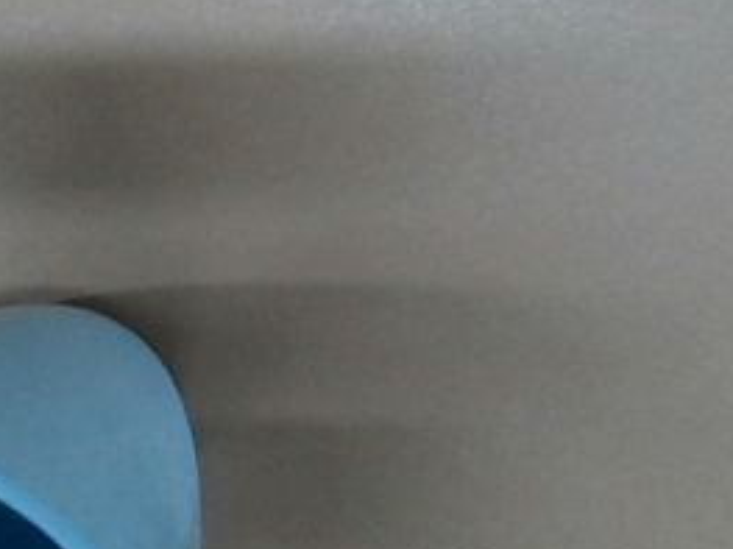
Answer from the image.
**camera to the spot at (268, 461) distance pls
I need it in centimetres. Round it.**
Around 23 cm

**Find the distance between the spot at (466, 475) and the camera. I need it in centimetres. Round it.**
Around 23 cm

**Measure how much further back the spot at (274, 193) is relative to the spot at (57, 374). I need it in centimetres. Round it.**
Around 5 cm

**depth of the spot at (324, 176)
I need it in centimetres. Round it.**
Around 22 cm

